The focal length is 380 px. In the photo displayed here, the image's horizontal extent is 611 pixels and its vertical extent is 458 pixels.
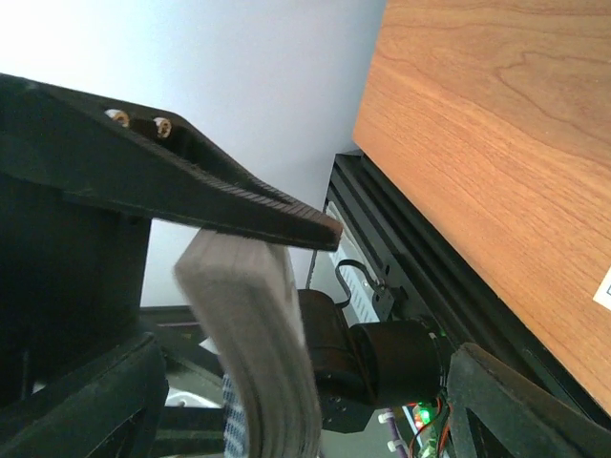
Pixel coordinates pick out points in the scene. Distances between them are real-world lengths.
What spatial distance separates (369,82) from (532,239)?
264mm

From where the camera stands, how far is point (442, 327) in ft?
0.924

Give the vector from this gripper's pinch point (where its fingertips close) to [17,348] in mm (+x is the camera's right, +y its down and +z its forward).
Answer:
(-78, -2, 3)

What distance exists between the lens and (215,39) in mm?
406

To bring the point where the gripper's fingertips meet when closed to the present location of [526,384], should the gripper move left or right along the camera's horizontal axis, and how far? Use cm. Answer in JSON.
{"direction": "right", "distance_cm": 3.9}

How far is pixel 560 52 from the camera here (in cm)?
19.6

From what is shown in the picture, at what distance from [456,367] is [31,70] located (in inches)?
18.87

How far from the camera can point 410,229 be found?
1.136 feet

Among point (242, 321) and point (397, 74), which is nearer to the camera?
point (242, 321)

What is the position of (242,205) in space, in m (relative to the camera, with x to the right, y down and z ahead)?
(-0.014, -0.005, 0.083)

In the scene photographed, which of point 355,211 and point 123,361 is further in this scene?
point 355,211

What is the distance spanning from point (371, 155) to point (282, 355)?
35.9cm

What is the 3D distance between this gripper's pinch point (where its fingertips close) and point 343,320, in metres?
0.185

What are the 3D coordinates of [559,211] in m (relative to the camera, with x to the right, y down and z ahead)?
(0.134, -0.009, 0.195)

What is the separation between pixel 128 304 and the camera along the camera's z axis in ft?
0.455

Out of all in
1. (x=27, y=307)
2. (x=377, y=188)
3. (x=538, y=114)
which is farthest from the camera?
(x=377, y=188)

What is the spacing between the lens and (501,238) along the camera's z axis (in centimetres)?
23.3

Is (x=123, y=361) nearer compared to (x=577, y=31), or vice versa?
(x=123, y=361)

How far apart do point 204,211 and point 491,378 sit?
0.068m

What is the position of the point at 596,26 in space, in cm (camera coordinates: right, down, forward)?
(14.1, -9.8, 18.0)

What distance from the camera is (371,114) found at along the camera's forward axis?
404 millimetres

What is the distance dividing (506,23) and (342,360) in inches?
9.22

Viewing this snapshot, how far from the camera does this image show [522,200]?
21.8 cm

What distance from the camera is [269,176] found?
515mm

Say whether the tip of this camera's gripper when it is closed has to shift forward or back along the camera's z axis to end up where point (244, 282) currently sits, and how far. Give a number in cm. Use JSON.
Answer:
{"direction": "back", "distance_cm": 3.3}

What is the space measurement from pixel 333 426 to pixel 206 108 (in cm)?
36.5

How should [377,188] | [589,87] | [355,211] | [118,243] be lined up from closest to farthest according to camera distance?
[118,243], [589,87], [377,188], [355,211]
